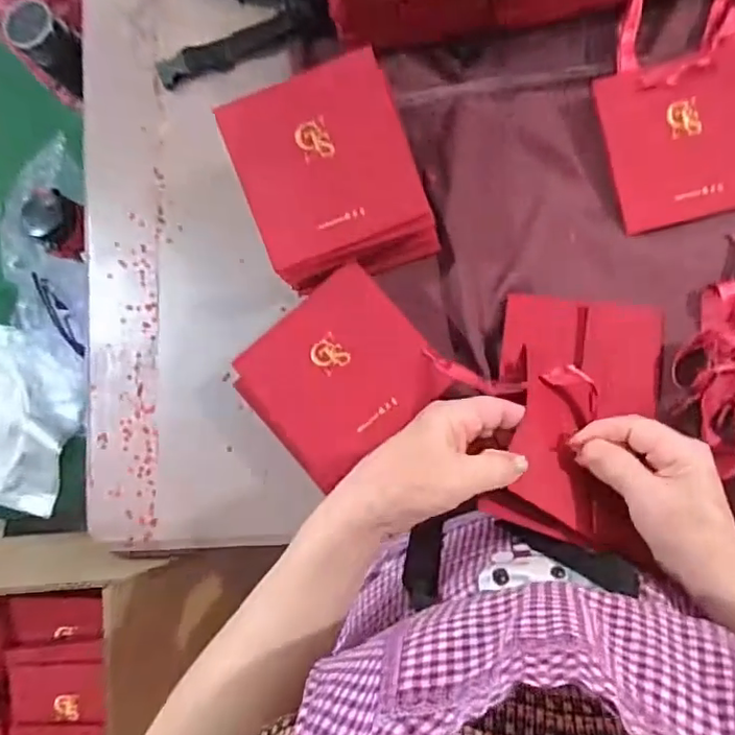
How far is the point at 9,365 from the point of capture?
90.1 centimetres

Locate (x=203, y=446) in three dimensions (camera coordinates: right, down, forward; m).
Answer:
(-0.151, 0.076, 0.602)

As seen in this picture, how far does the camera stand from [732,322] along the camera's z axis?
1.541ft

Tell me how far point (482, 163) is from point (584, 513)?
33.1 cm

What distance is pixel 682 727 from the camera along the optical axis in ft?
0.645

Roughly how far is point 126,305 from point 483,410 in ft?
1.357

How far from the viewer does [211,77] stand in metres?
0.628

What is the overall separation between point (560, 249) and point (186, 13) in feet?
1.424

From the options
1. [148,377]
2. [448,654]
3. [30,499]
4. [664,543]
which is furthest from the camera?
[30,499]

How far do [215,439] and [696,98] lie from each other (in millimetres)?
538

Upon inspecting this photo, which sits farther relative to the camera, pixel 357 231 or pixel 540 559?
pixel 357 231

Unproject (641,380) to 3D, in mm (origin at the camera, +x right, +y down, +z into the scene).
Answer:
(244, 11, 498)

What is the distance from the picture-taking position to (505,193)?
0.541 metres

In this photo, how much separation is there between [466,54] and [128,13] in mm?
344

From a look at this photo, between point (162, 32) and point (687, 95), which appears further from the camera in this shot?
point (162, 32)

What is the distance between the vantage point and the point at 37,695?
792mm

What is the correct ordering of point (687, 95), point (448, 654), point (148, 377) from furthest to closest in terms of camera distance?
point (148, 377) > point (687, 95) > point (448, 654)

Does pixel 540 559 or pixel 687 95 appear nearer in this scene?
pixel 540 559

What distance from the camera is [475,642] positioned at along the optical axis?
0.234 m

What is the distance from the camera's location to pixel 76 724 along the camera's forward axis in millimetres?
795

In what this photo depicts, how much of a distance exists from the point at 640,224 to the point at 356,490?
35.7 cm

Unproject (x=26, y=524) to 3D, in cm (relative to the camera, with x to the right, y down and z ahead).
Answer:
(-47.0, 22.4, 92.7)

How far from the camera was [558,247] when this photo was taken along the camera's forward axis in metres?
0.531
